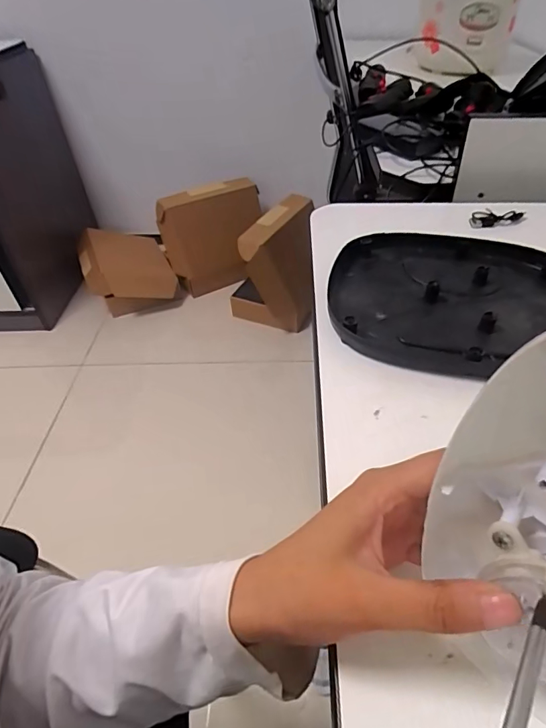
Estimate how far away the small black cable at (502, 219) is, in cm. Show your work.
Endpoints: (469, 220), (524, 215)
Actual size ~ 6.7 cm
Size in pixels = sqrt((524 - 469)**2 + (220 - 215)**2) = 55 px
Focal length ~ 450 px
Distance from the camera = focal length * actual size / size in pixels = 450 * 6.7 / 55 = 54.8 cm
